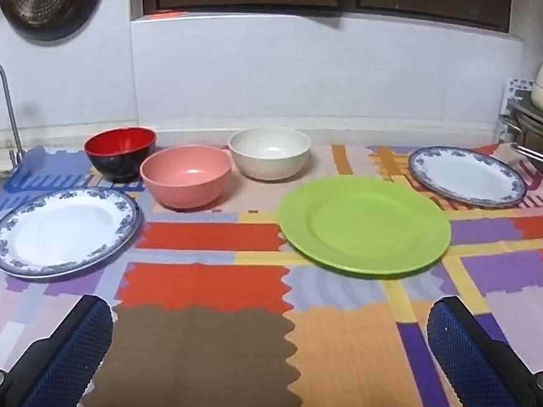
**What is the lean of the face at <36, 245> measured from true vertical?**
89°

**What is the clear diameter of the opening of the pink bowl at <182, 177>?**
0.116 m

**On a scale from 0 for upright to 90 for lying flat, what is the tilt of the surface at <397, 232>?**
84°

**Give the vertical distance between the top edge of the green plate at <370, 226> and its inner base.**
0.015 m

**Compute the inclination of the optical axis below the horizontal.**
30°

